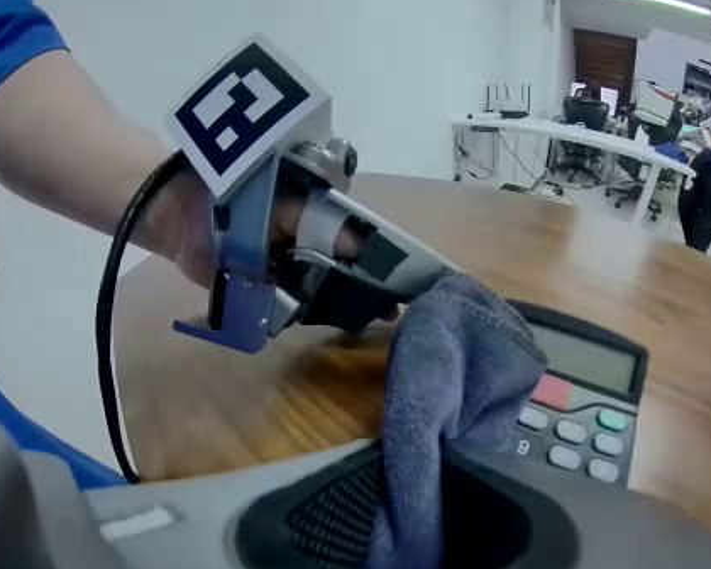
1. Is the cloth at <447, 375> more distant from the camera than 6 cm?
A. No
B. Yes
B.
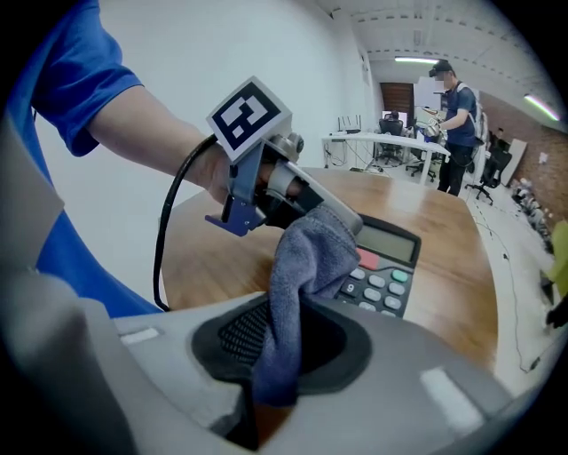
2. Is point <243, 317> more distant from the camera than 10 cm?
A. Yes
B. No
B.
